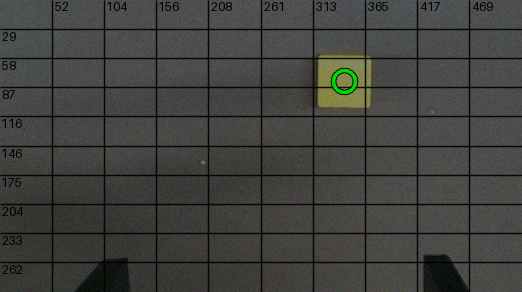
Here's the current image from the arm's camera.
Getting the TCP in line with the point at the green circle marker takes 4.6 cm to the right and 2.6 cm up.
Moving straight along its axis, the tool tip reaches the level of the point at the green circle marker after 31.2 cm.
